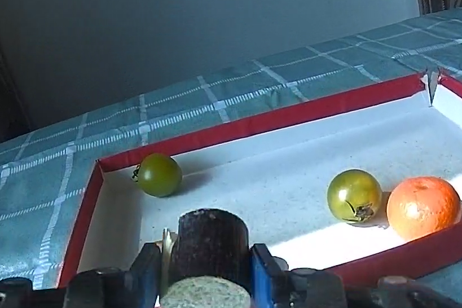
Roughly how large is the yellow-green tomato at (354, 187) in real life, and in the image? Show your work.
True span ≈ 3.3 cm
Edge pixels: (354, 168), (354, 222)
Span in the image = 222 - 168 = 54 px
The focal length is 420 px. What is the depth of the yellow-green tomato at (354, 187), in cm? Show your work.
Depth = focal length × true span / span in the image = 420 × 3.3 / 54 = 25.7 cm
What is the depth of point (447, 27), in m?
0.579
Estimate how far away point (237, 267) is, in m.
0.129
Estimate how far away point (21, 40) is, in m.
1.184
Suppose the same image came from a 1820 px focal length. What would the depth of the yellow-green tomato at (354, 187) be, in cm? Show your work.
Depth = focal length × true span / span in the image = 1820 × 3.3 / 54 = 111.2 cm
